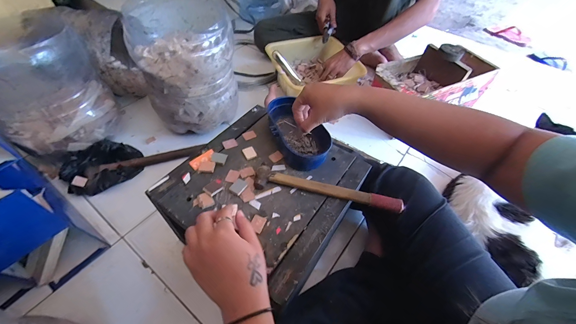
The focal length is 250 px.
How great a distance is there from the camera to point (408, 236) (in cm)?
48.1

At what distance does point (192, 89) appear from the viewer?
2.047 ft

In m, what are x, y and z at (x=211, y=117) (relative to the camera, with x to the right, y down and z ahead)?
(-0.207, -0.121, 0.688)

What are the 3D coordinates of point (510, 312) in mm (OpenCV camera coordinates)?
(202, 136, 225)

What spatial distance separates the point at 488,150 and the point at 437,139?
57mm

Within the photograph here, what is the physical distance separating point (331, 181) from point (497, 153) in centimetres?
22.9

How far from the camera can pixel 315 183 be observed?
0.411 metres

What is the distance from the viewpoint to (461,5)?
2.065 meters

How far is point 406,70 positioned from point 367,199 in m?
0.574

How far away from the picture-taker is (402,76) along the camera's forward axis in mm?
771

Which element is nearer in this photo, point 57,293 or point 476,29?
point 57,293

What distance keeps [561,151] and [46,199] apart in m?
0.750

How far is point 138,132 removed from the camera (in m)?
0.762

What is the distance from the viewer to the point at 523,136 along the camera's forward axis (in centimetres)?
29.2

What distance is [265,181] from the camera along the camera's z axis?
407mm

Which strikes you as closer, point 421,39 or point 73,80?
point 73,80

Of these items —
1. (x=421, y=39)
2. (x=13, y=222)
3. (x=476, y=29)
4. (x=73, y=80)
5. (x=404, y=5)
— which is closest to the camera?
(x=13, y=222)

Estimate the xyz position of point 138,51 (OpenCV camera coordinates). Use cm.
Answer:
(-36.9, -27.2, 62.7)

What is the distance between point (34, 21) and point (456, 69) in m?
1.149

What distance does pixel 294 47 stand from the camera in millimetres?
895

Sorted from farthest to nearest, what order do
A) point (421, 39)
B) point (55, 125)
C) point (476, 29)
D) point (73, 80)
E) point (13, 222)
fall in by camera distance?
point (476, 29) > point (421, 39) > point (55, 125) > point (73, 80) > point (13, 222)

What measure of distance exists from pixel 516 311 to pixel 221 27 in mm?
681
